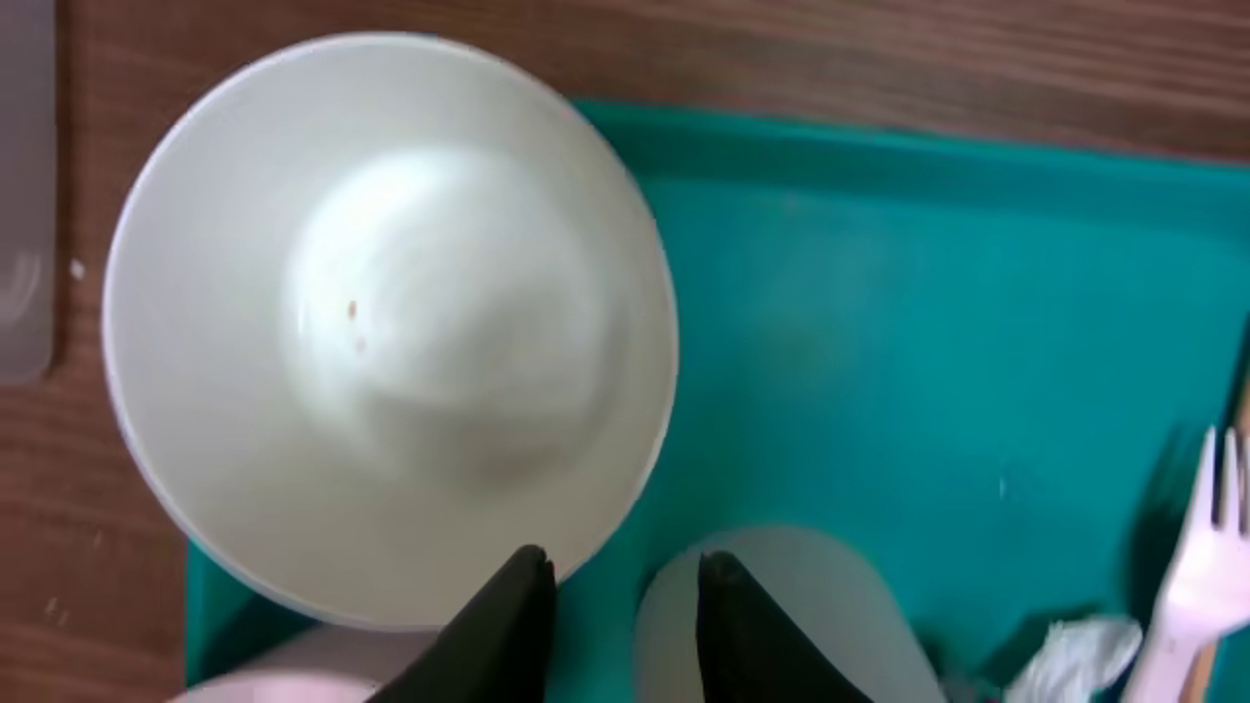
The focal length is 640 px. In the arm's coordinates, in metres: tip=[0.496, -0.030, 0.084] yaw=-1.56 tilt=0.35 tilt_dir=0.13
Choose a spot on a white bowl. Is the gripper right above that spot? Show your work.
White bowl: at (391, 334)
Going straight down, the gripper lands at: (630, 494)
Offset right in the picture ~ -0.067 m
Offset up in the picture ~ 0.029 m
Picture right, in the arm's axes = (cos(yaw), sin(yaw)) = (cos(-1.56), sin(-1.56)) = (0.011, -1.000)
Picture up, in the arm's axes = (-sin(yaw), cos(yaw)) = (1.000, 0.011)
Move = offset right * picture right + offset up * picture up = -0.067 * (0.011, -1.000) + 0.029 * (1.000, 0.011) = (0.028, 0.067) m
Goal = tip + move = (0.496, -0.030) + (0.028, 0.067) = (0.524, 0.037) m
Distance to move = sqrt(0.028**2 + 0.067**2) = 0.073 m
Lined up (within 0.02 m)? 0.073 >= 0.02, so no
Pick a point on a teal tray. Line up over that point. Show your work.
Teal tray: at (938, 334)
Going straight down, the gripper lands at: (630, 494)
Offset right in the picture ~ 0.080 m
Offset up in the picture ~ 0.031 m
Picture right, in the arm's axes = (cos(yaw), sin(yaw)) = (cos(-1.56), sin(-1.56)) = (0.011, -1.000)
Picture up, in the arm's axes = (-sin(yaw), cos(yaw)) = (1.000, 0.011)
Move = offset right * picture right + offset up * picture up = 0.080 * (0.011, -1.000) + 0.031 * (1.000, 0.011) = (0.032, -0.080) m
Goal = tip + move = (0.496, -0.030) + (0.032, -0.080) = (0.528, -0.110) m
Distance to move = sqrt(0.032**2 + (-0.080)**2) = 0.086 m
Already lined up (within 0.02 m)? 0.086 >= 0.02, so no
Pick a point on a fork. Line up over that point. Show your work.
Fork: at (1202, 567)
Going straight down, the gripper lands at: (630, 494)
Offset right in the picture ~ 0.143 m
Offset up in the picture ~ -0.025 m
Picture right, in the arm's axes = (cos(yaw), sin(yaw)) = (cos(-1.56), sin(-1.56)) = (0.011, -1.000)
Picture up, in the arm's axes = (-sin(yaw), cos(yaw)) = (1.000, 0.011)
Move = offset right * picture right + offset up * picture up = 0.143 * (0.011, -1.000) + (-0.025) * (1.000, 0.011) = (-0.023, -0.143) m
Goal = tip + move = (0.496, -0.030) + (-0.023, -0.143) = (0.473, -0.173) m
Distance to move = sqrt((-0.023)**2 + (-0.143)**2) = 0.145 m
Already lined up (within 0.02 m)? 0.145 >= 0.02, so no
